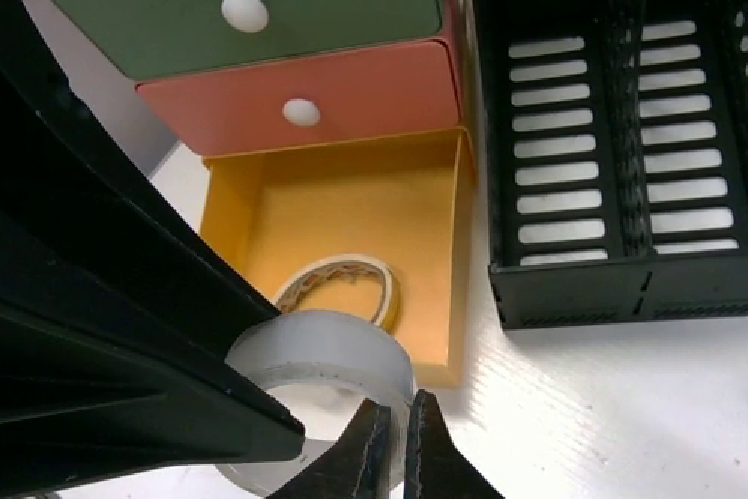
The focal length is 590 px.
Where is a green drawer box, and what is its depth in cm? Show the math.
Position in the image: (161, 26)
Endpoints: (80, 27), (439, 27)
Apparent size = 439 - 80 = 359 px
Physical size ≈ 18.3 cm
Depth = focal length · physical size / apparent size = 590 · 18.3 / 359 = 30.1 cm
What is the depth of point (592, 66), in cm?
44.6
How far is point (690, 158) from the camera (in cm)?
40.6
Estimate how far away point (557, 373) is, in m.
0.379
